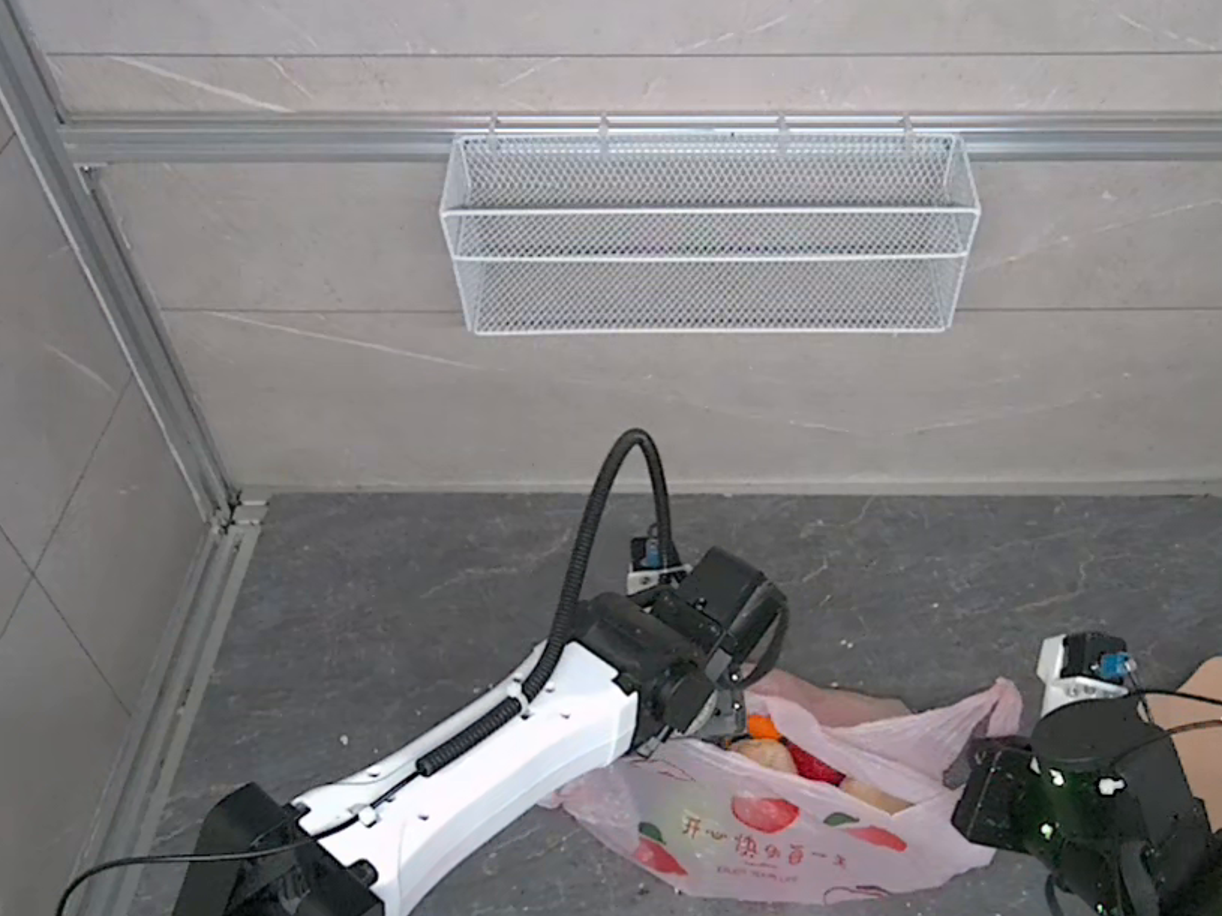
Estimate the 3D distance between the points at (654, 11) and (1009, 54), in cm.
29.3
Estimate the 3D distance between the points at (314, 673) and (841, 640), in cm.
52.6
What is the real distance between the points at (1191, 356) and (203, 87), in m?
0.965
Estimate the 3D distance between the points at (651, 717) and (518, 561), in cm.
58.7
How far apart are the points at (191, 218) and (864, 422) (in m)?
0.693
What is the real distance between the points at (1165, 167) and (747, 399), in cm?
44.8
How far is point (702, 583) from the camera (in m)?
0.675
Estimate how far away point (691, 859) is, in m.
0.892
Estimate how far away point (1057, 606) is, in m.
1.136
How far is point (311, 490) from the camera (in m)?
1.257
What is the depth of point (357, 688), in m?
1.067
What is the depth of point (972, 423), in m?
1.202
